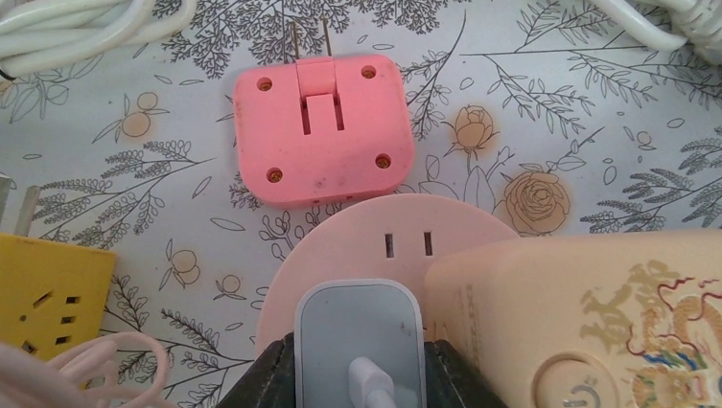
Relative to the camera, the surface at (274, 142) sits at a depth of 153mm.
Comparing the surface at (476, 50) with the surface at (448, 363), the object at greater depth is the surface at (476, 50).
When the surface at (81, 227) and the surface at (621, 30) are compared by camera distance, the farther is the surface at (621, 30).
Of the surface at (698, 166) and the surface at (439, 335), the camera is closer to the surface at (439, 335).
